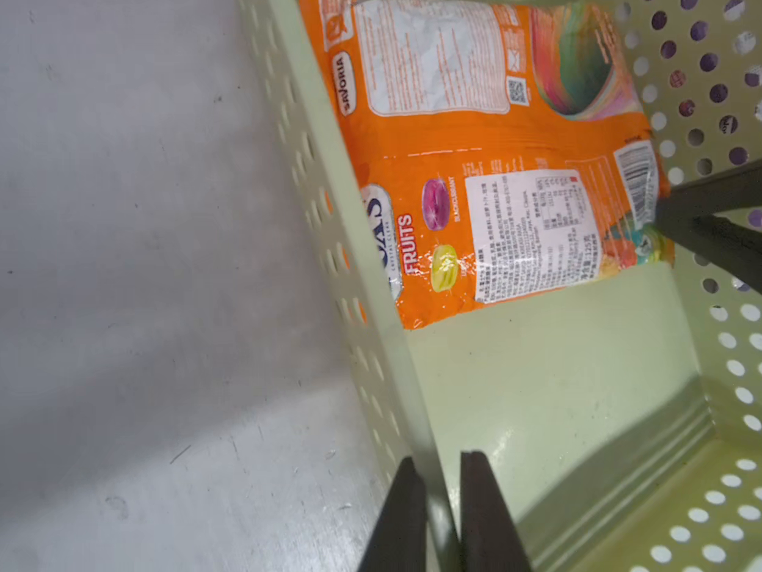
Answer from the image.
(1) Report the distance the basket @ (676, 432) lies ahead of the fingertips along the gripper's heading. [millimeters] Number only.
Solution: 96
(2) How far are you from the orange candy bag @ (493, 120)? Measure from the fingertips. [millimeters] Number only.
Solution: 129
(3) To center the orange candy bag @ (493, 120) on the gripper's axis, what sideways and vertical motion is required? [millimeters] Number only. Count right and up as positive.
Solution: (+30, +48)
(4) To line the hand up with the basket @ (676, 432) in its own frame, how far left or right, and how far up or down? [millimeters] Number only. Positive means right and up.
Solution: (+140, -109)
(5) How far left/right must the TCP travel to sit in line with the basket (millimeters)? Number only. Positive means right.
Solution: +140
